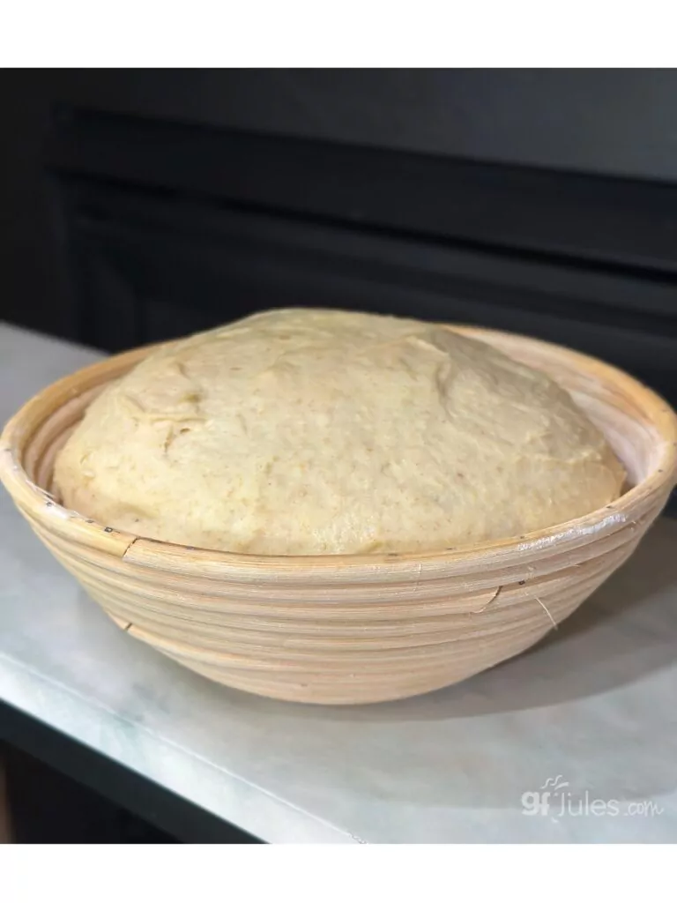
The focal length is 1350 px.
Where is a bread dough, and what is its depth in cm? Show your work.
Pixel: (335, 441)
Edges: (69, 441), (610, 450)
Size in the image = √((610 − 69)² + (450 − 441)²) = 541 px
Actual size ≈ 18.5 cm
Depth = focal length × actual size ÷ size in the image = 1350 × 18.5 ÷ 541 = 46.2 cm
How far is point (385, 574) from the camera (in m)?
0.393
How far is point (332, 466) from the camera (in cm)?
44.3
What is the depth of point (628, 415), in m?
0.517
